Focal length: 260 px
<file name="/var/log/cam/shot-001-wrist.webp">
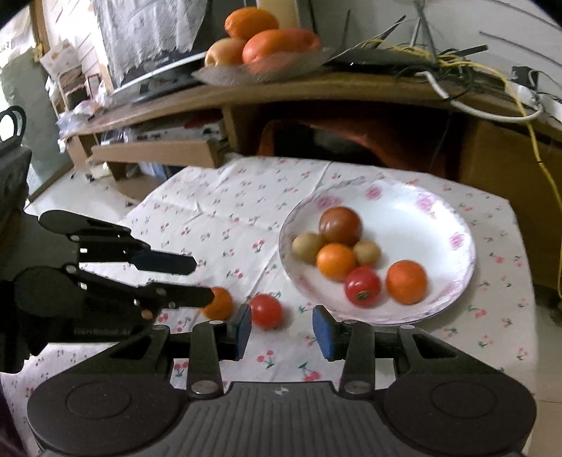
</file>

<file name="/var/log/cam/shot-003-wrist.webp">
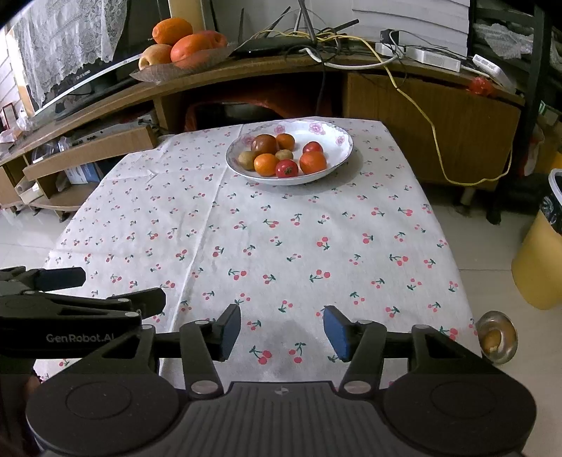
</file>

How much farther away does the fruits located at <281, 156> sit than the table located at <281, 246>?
2.8 inches
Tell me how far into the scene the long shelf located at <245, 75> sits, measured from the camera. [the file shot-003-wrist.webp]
17.2 inches
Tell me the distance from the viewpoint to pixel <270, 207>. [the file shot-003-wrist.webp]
12.5 inches
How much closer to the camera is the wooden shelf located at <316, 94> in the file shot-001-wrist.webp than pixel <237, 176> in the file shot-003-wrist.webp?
2.4 inches
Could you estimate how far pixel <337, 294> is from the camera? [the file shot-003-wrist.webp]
8.9 inches
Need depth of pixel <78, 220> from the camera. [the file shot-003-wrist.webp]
14.1 inches
